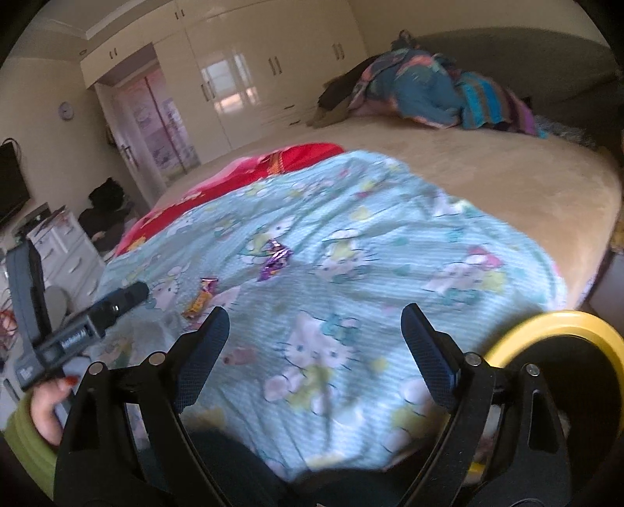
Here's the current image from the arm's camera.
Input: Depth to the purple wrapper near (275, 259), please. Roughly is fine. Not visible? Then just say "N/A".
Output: 37 centimetres.
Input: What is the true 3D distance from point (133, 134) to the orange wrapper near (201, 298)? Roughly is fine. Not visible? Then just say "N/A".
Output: 352 centimetres.
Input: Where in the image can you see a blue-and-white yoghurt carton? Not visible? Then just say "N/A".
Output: N/A
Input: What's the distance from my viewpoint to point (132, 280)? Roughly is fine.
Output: 45 centimetres.
